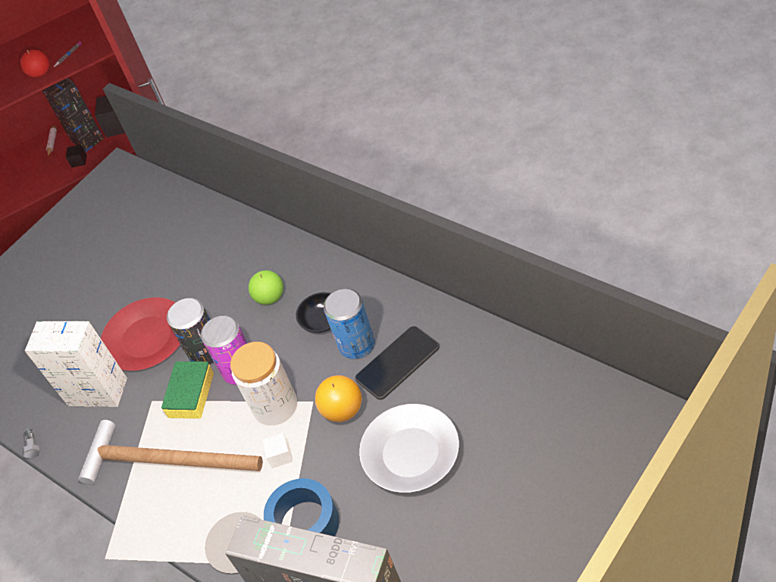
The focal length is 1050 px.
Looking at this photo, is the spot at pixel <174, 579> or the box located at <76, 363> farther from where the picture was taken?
My answer is the spot at pixel <174, 579>.
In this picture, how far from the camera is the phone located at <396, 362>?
Somewhere near 1.79 meters.
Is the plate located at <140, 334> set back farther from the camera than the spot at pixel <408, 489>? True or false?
true
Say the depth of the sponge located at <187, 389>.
The camera is 1.80 meters from the sponge located at <187, 389>.
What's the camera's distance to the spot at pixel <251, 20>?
The spot at pixel <251, 20> sits about 3.76 meters away.
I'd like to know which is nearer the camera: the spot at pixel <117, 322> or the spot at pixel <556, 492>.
The spot at pixel <556, 492> is closer.
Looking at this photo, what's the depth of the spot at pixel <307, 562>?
The spot at pixel <307, 562> sits about 1.43 meters away.
